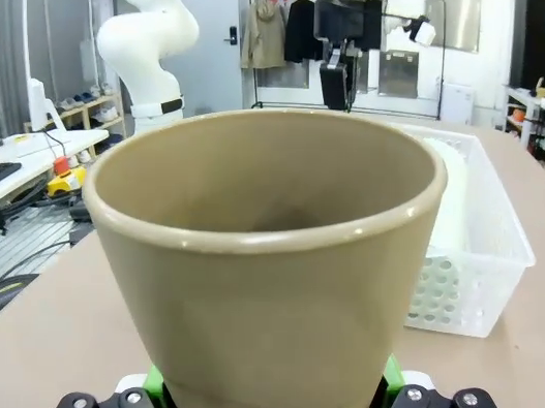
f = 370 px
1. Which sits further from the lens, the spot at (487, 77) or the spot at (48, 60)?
I think the spot at (487, 77).
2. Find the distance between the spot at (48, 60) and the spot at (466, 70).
Close to 3.64 metres.
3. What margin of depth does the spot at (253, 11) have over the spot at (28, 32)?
1.12 metres.
